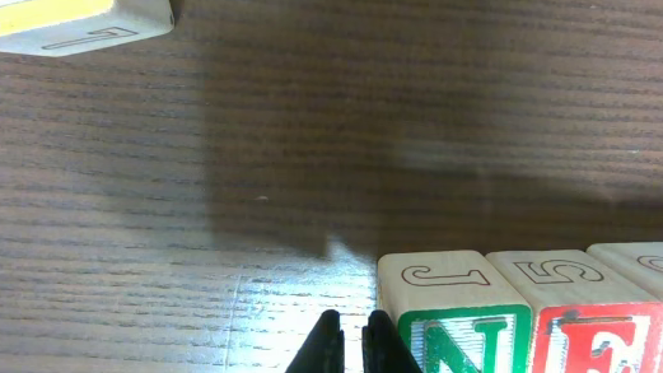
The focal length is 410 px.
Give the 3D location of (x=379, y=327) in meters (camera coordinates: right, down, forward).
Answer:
(0.010, 0.028, 0.083)

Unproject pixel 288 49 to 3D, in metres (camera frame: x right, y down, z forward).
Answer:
(-0.010, -0.033, 0.101)

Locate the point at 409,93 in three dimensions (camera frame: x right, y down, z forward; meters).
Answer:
(0.020, -0.023, 0.104)

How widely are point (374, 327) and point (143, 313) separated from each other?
0.07 m

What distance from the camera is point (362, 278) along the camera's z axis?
4.55 inches

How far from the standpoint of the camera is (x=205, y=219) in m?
0.11

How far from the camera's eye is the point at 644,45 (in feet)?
0.34

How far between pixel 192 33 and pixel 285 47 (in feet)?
0.07

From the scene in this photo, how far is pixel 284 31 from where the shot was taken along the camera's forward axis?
0.326ft

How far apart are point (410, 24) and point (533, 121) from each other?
4.1cm

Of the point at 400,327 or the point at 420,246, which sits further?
the point at 420,246

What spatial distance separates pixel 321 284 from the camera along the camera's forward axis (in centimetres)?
11.6

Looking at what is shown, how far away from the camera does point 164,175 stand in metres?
0.11

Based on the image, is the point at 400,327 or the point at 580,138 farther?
the point at 580,138

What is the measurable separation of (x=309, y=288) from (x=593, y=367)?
0.07m

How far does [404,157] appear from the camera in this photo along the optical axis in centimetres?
10.8

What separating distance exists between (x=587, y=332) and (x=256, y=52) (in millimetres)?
98

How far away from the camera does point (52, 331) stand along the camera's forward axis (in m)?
0.12

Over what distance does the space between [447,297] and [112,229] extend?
8.6cm

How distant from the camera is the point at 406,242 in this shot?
0.11 metres
